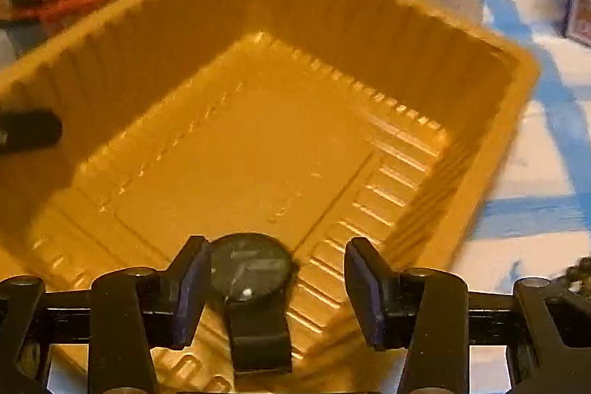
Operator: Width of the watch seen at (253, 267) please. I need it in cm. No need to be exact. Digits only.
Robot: 3
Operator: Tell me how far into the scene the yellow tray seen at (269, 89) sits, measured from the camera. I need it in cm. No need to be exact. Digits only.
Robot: 34
